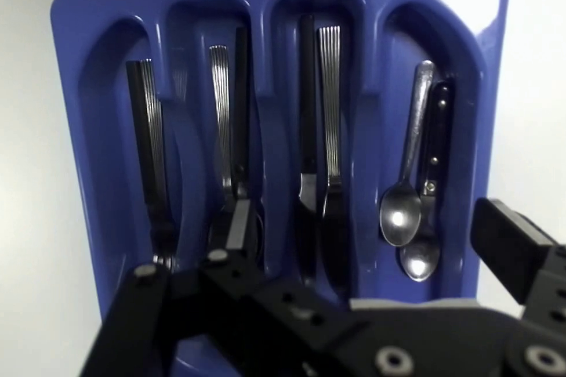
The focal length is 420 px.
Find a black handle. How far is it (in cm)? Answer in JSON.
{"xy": [308, 120], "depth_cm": 30.4}
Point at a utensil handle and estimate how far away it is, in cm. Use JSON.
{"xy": [424, 71], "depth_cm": 28.7}
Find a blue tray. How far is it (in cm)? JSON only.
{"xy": [419, 10], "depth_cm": 24.5}
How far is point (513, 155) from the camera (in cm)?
30.5
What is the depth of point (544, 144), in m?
0.300
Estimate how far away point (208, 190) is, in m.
0.329
